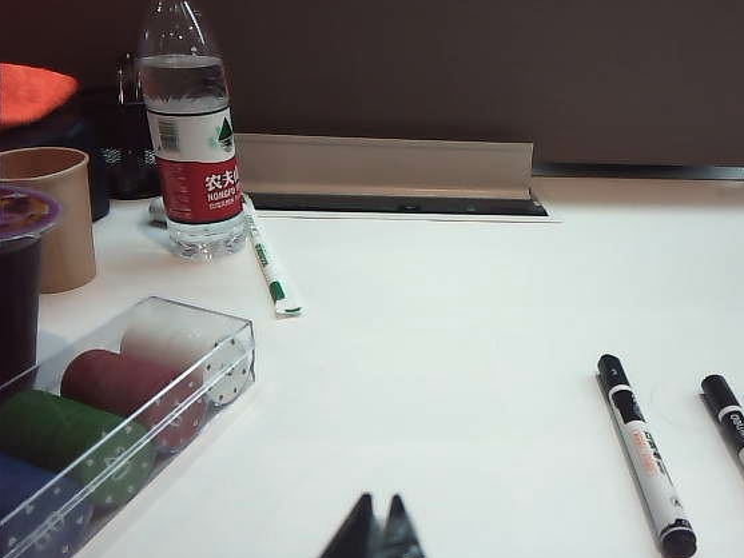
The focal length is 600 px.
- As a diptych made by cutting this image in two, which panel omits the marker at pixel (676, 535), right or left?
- left
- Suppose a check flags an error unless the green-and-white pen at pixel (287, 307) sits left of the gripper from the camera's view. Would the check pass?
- yes
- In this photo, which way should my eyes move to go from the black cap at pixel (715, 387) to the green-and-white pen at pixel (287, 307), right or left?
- left
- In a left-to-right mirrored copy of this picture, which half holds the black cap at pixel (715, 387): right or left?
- left
